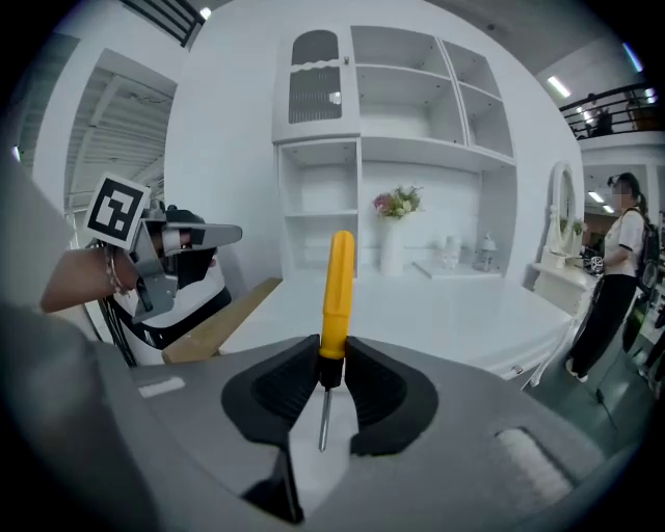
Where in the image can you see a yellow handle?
<339, 287>
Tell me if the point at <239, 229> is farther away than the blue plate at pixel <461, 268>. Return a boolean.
Not in frame.
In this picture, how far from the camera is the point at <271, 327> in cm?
32.5
